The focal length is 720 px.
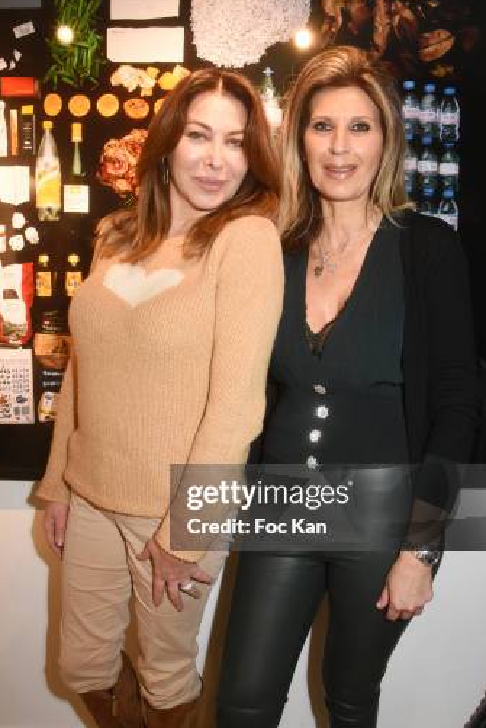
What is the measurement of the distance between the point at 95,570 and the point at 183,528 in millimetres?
271

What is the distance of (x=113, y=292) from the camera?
1.41m

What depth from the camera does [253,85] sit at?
5.02 ft

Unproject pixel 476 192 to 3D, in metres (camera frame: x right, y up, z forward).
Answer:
(0.55, 0.40, 1.71)

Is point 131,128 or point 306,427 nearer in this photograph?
point 306,427

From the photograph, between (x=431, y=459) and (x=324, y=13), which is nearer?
(x=431, y=459)

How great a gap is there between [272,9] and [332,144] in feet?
1.50

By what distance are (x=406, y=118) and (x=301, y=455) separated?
83 centimetres

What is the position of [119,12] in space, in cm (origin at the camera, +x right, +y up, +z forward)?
(-28, 80, 164)

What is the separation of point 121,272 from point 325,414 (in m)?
0.49

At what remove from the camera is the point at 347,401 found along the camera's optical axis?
1409mm

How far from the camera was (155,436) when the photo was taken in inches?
54.2

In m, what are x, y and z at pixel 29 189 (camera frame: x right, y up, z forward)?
(-0.51, 0.42, 1.72)

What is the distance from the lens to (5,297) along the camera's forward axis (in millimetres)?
1769

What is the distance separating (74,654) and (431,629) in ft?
3.32

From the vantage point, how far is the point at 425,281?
1371mm

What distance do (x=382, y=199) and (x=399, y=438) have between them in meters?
0.48

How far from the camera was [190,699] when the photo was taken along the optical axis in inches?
61.0

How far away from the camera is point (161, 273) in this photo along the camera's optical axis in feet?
4.55

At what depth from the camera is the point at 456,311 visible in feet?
4.48

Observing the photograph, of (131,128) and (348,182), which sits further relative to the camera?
(131,128)
